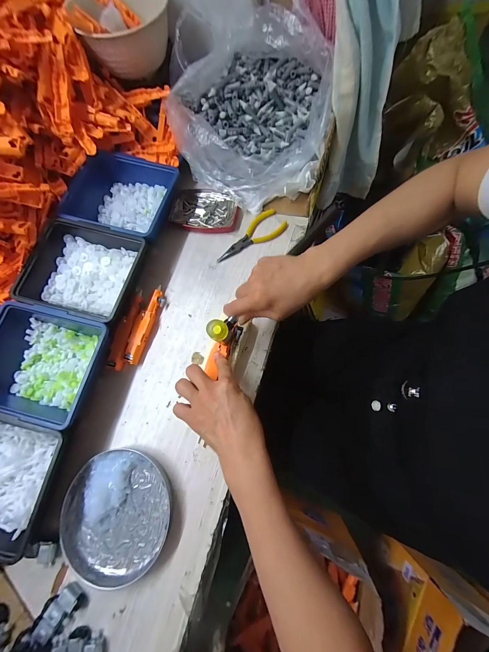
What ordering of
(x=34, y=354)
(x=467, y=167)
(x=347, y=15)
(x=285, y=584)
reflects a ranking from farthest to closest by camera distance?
(x=34, y=354) → (x=347, y=15) → (x=467, y=167) → (x=285, y=584)

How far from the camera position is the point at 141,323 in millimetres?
397

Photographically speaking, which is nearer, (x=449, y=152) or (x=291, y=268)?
(x=291, y=268)

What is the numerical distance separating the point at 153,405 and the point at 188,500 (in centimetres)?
13.3

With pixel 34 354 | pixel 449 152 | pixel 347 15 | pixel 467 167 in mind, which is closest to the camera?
pixel 467 167

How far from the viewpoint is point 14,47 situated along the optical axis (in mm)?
364

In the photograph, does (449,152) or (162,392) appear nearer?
(162,392)

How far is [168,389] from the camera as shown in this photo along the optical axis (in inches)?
14.93

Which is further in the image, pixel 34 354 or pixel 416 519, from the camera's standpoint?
pixel 34 354

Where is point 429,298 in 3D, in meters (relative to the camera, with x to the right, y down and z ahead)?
(0.641, -0.094, 0.891)

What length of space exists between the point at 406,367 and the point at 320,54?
481 mm

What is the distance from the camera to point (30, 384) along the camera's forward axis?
1.271 ft

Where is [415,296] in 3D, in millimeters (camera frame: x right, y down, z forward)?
(539, -93, 812)

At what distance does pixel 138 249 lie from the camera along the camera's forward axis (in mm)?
405

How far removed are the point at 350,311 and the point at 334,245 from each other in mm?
641

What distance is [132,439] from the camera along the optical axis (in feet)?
1.182

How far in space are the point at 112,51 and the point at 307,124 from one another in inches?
12.98

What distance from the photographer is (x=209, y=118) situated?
46.6 centimetres

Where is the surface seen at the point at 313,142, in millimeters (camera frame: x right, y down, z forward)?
(108, -288, 404)

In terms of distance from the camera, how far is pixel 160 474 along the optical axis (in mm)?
336

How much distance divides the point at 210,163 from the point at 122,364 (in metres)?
0.361

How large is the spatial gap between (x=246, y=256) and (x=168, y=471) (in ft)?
1.106

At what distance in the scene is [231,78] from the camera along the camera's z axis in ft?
1.535
